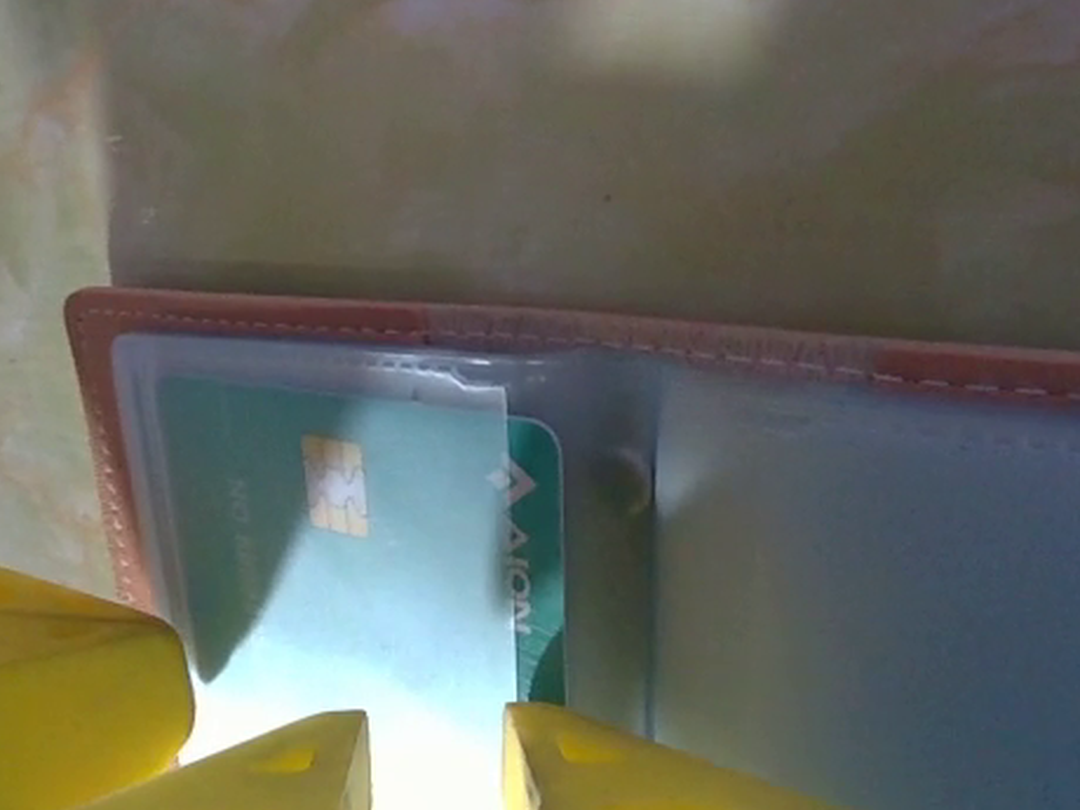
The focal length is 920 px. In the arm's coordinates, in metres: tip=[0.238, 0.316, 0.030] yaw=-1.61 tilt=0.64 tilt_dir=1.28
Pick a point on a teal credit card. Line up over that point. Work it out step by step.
Teal credit card: at (374, 527)
Where the gripper would land: (487, 704)
Gap right in the picture ≈ -0.015 m
Gap up in the picture ≈ 0.017 m
Picture right, in the arm's axes = (cos(yaw), sin(yaw)) = (cos(-1.61), sin(-1.61)) = (-0.039, -0.999)
Picture up, in the arm's axes = (-sin(yaw), cos(yaw)) = (0.999, -0.039)
Move = gap right × picture right + gap up × picture up = -0.015 × (-0.039, -0.999) + 0.017 × (0.999, -0.039) = (0.018, 0.014) m
Target = tip + move = (0.238, 0.316) + (0.018, 0.014) = (0.256, 0.330) m
Distance to move = √(0.018² + 0.014²) = 0.023 m
Lined up before moving (within 0.02 m)? 0.023 ≥ 0.02, so no
